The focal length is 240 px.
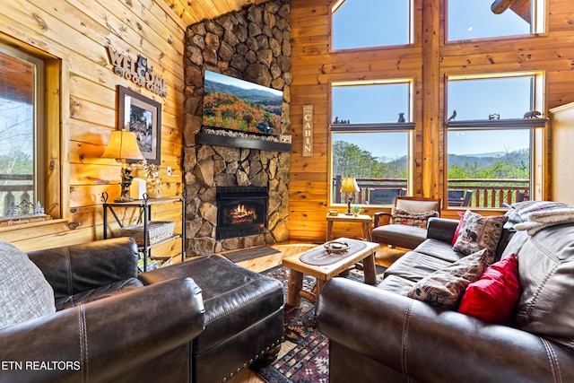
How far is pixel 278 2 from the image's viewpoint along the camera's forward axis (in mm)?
4078

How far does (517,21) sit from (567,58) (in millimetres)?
899

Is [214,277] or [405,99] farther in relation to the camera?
[405,99]

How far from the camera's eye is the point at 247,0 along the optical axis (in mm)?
3619

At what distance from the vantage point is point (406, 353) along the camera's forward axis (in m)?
0.81

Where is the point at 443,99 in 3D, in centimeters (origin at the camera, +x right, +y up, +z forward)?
(250, 148, 389)

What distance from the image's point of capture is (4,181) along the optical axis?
4.99ft

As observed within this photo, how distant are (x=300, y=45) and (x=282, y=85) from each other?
819 millimetres

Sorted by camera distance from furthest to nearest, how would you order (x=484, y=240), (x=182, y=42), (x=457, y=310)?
(x=182, y=42) > (x=484, y=240) > (x=457, y=310)

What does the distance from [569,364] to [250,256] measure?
301 centimetres

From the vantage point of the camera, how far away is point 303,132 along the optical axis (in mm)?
4242

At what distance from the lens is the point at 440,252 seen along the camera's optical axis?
7.03ft

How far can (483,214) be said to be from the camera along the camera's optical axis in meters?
3.85

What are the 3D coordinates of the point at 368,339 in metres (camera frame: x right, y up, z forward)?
(0.30, -0.55, 0.90)

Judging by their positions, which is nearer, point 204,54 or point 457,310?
point 457,310

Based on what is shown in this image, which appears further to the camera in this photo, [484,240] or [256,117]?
[256,117]

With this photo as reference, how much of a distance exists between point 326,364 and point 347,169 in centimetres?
329

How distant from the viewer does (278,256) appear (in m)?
3.40

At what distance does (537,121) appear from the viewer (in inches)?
140

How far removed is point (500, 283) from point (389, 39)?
4.38 m

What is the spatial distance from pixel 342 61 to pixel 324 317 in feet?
13.9

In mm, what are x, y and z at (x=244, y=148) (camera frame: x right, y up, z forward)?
(-646, 653, 3689)

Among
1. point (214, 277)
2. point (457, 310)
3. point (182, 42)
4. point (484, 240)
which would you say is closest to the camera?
point (457, 310)
